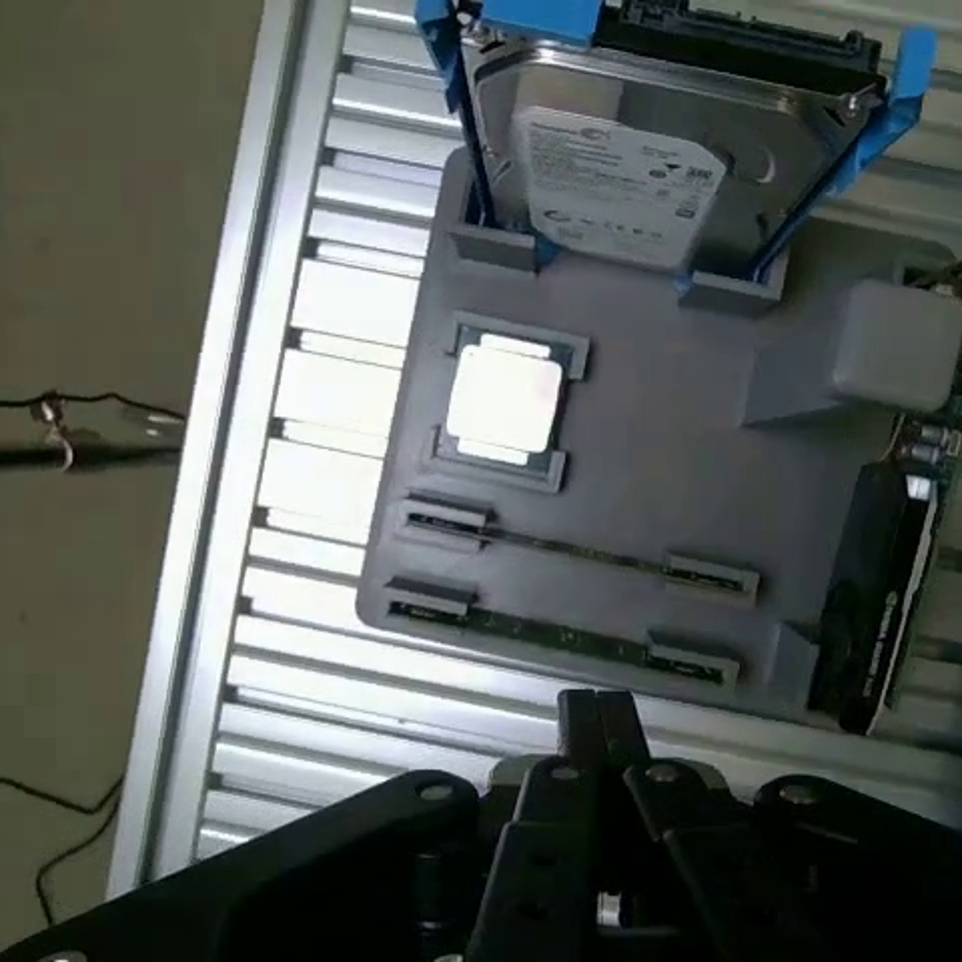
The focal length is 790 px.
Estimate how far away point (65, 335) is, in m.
1.23
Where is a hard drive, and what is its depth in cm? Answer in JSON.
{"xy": [664, 145], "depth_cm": 21.4}
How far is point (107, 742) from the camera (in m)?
1.26
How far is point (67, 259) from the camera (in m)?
1.22
